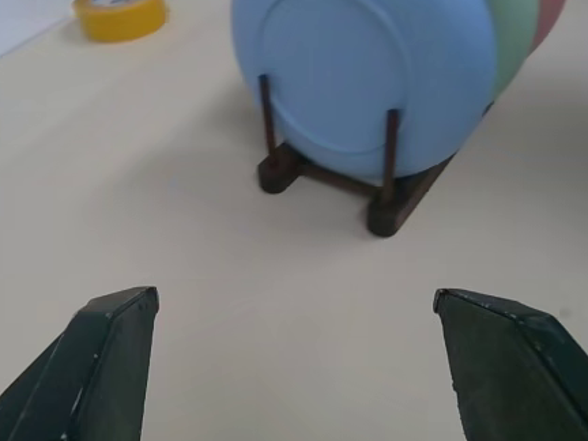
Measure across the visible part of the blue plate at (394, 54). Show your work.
True span ≈ 16.3 cm
Edges: (236, 54), (496, 54)
Span in the image = 496 - 236 = 260 px
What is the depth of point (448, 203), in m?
0.385
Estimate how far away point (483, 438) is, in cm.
8.3
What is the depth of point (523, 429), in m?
0.072
